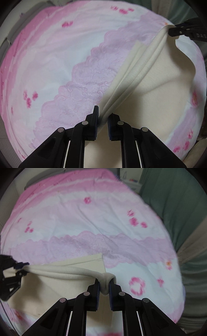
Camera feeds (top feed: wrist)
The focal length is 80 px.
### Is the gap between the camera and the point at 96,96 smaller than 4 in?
No

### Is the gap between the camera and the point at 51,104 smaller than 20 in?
Yes

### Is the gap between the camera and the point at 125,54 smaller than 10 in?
Yes

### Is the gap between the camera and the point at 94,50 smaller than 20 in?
Yes

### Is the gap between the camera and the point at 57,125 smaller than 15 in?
Yes

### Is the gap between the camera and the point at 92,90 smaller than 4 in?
No

